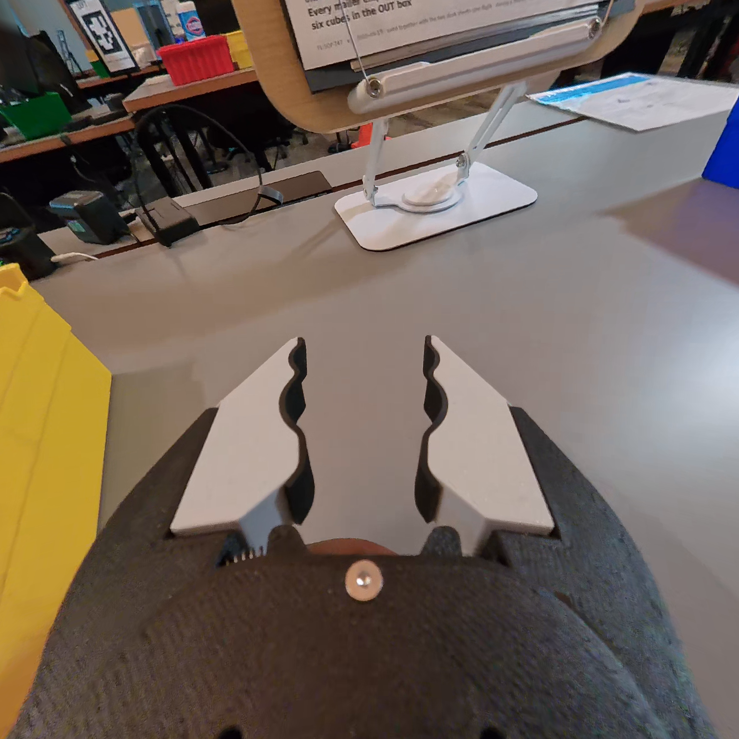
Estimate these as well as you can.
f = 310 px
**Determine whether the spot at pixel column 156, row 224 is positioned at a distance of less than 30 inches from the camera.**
yes

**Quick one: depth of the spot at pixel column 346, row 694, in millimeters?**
Around 39 millimeters.

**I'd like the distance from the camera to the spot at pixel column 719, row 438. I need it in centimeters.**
Somewhere near 17.4 centimeters.

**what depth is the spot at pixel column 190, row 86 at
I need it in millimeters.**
Its depth is about 1203 millimeters.

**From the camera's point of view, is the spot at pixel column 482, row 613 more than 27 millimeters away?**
yes

